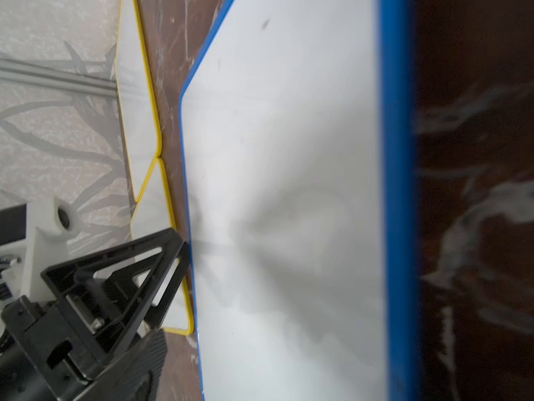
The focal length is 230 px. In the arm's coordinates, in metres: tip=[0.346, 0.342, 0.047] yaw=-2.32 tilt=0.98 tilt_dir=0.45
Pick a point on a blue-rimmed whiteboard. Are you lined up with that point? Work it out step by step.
Blue-rimmed whiteboard: pixel (265, 177)
Where the gripper would land if lowered vertically: (316, 311)
Offset right in the picture ≈ -0.036 m
Offset up in the picture ≈ 0.061 m
Picture right, in the arm's axes = (cos(yaw), sin(yaw)) = (cos(-2.32), sin(-2.32)) = (-0.681, -0.732)
Picture up, in the arm's axes = (-sin(yaw), cos(yaw)) = (0.732, -0.681)
Move = offset right × picture right + offset up × picture up = -0.036 × (-0.681, -0.732) + 0.061 × (0.732, -0.681) = (0.069, -0.015) m
Target = tip + move = (0.346, 0.342) + (0.069, -0.015) = (0.415, 0.327) m
Length of the move = √(0.069² + (-0.015)²) = 0.071 m
Lined up (within 0.02 m)? 0.071 ≥ 0.02, so no
